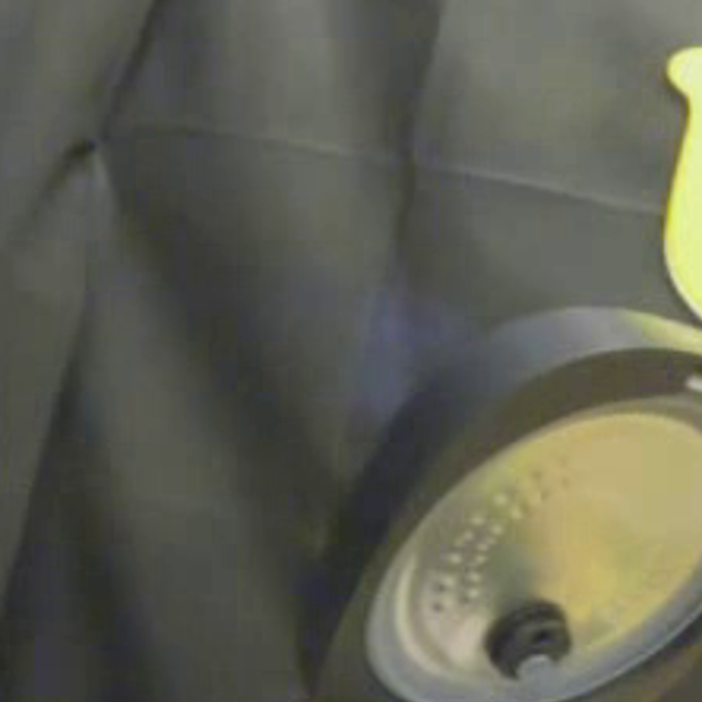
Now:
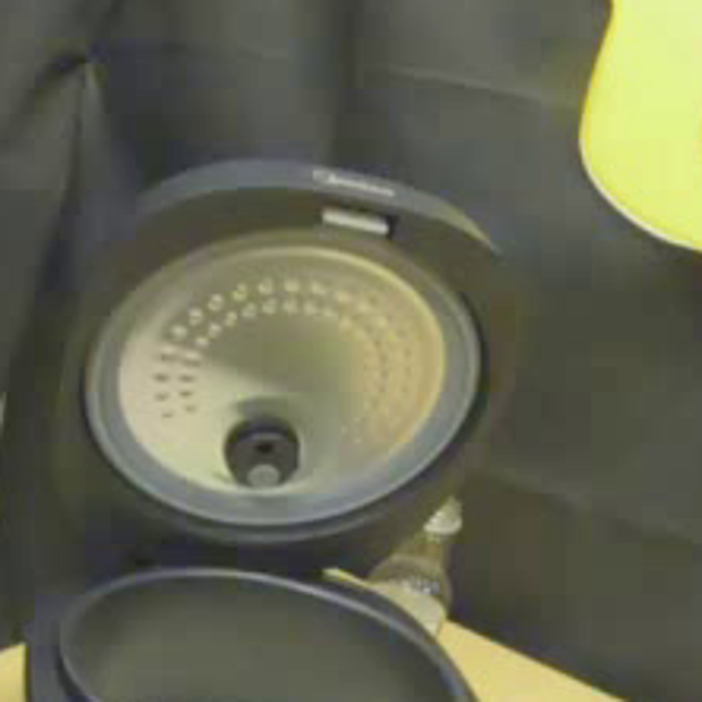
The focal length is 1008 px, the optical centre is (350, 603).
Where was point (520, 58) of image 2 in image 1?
[593, 160]
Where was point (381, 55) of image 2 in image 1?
[442, 152]
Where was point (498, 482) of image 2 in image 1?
hidden
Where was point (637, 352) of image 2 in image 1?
out of view
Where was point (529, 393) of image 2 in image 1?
hidden
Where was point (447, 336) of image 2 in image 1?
out of view
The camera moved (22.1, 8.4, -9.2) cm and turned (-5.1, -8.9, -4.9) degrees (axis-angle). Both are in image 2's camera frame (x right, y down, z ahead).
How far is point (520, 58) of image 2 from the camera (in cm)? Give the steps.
Same point in image 1: (593, 160)
Lens distortion: too large to triangulate
Estimated depth ~ 84.6 cm
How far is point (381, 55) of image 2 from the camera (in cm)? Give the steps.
Same point in image 1: (442, 152)
Lens distortion: too large to triangulate
Estimated depth ~ 90.4 cm
